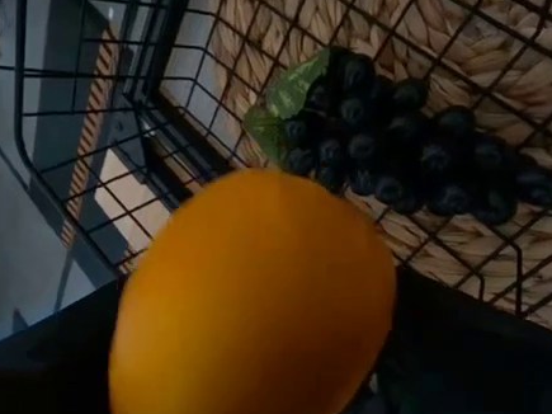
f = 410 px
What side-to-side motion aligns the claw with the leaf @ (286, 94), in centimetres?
Maybe 1.1 cm right.
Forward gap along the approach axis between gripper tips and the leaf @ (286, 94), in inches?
4.7 in along the approach axis.
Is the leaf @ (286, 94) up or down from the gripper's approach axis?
Shift up.
